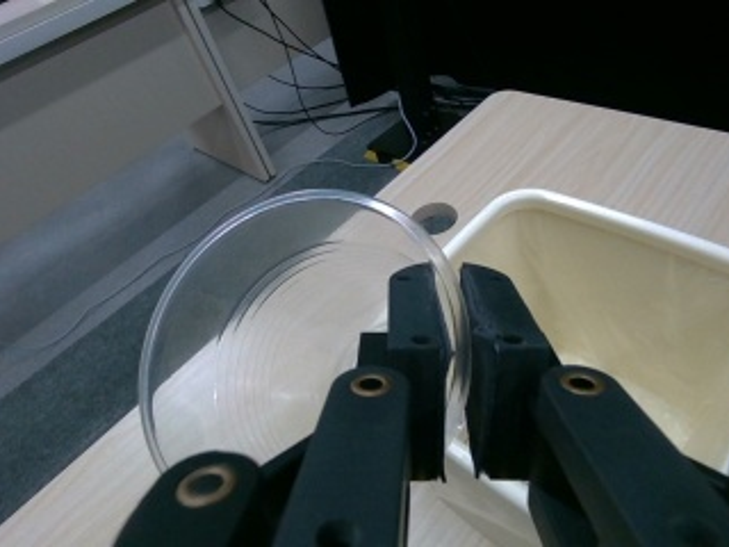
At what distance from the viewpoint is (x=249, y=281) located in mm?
164

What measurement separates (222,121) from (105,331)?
789mm

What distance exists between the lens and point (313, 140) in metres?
1.965

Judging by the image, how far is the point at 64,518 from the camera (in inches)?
15.55

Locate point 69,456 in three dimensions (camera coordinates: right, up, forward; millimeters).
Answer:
(-716, -448, 1266)

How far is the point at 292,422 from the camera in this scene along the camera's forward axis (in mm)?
164

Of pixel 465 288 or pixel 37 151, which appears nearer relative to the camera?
pixel 465 288

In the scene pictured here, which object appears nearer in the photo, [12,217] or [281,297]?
[281,297]

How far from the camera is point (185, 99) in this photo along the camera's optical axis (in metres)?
1.577

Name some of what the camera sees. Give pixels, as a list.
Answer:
- clear plastic bowl (267, 331)

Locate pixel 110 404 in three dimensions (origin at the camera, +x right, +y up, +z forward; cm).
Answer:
(-65.6, -34.1, 134.1)

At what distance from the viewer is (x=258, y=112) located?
2219 mm

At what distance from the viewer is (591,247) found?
273mm

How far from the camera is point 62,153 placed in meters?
1.413

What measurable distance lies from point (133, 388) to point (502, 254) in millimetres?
1301

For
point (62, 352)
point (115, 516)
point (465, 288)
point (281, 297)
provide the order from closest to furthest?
1. point (465, 288)
2. point (281, 297)
3. point (115, 516)
4. point (62, 352)

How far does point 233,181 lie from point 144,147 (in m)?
0.405

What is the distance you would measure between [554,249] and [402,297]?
0.744ft
